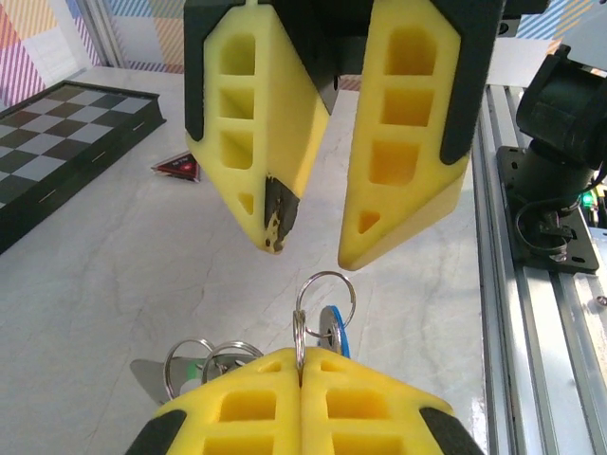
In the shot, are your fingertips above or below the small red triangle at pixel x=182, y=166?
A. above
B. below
B
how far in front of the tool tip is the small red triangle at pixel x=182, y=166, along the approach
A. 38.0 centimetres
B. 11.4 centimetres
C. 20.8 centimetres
A
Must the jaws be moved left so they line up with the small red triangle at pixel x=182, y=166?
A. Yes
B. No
A
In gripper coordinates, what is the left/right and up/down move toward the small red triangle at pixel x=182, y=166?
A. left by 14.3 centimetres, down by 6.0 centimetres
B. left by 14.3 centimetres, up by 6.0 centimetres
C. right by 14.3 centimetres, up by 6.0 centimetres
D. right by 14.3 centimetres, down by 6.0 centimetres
A
